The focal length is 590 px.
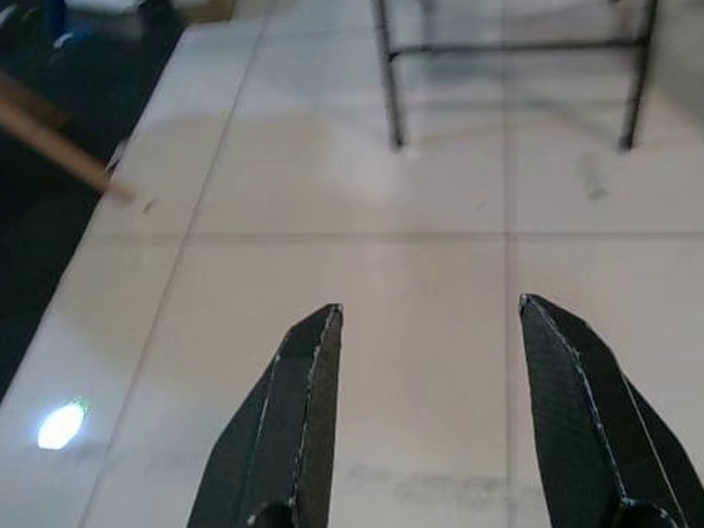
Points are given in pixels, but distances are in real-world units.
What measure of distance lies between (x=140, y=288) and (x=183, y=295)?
8.1 centimetres

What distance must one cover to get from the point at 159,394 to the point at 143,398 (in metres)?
0.025

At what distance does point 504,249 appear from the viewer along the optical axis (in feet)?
2.804

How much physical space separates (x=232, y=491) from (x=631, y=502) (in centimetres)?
4.6

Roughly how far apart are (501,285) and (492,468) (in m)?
0.253

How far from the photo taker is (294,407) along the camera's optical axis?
0.080m

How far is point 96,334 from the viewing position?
0.939 metres

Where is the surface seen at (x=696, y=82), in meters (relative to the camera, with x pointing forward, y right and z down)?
(0.937, 0.580, -0.306)

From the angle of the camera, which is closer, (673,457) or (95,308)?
(673,457)

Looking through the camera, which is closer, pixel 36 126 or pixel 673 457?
pixel 673 457

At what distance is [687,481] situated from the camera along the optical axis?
68mm

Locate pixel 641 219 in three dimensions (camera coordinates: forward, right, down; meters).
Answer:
(0.831, 0.426, -0.065)

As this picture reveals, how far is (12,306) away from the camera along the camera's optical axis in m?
0.998

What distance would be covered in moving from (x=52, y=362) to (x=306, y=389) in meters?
0.970

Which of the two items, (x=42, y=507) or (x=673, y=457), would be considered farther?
(x=42, y=507)

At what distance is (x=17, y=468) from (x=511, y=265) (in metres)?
0.759

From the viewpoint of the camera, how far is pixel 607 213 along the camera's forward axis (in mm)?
846

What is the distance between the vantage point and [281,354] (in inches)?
3.74

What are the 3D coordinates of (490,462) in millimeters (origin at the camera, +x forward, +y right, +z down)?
(712, 170, 243)

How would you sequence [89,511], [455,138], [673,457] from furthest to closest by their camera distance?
1. [455,138]
2. [89,511]
3. [673,457]

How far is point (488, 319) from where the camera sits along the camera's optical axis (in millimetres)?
809

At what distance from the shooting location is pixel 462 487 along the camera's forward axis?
70.4 cm

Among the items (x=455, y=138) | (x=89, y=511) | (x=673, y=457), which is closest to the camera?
(x=673, y=457)
